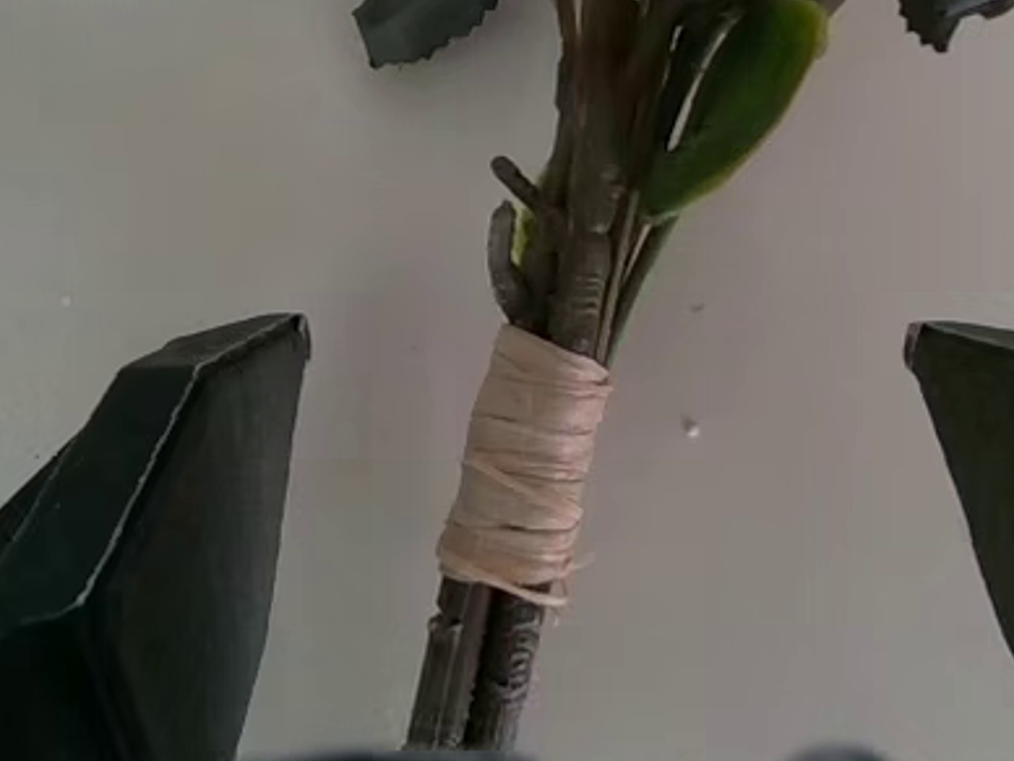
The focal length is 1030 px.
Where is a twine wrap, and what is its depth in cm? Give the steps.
Pixel: (522, 473)
Edges: (498, 586), (559, 347)
Size in the image = √((559 - 498)² + (586 - 347)²) = 247 px
Real size ≈ 2.7 cm
Distance = focal length · real size / size in the image = 1030 · 2.7 / 247 = 11.3 cm
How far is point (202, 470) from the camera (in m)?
0.07
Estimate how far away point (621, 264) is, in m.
0.12
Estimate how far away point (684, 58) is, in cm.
11.8
